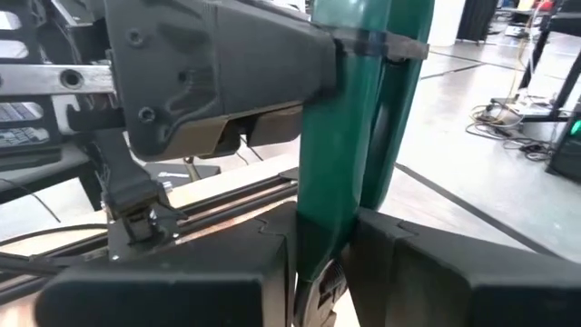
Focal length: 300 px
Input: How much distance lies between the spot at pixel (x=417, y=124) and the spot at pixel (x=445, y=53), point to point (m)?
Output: ~3.11 m.
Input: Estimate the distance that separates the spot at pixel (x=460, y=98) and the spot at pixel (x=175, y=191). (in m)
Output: ~3.82 m.
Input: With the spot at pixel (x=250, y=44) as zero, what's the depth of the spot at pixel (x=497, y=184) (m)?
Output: ~2.10 m.
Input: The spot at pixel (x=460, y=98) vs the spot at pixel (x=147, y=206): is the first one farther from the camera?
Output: Yes.
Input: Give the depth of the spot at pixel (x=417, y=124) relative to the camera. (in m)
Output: ~3.08 m.
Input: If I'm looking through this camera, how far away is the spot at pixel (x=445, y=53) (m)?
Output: ~5.31 m.
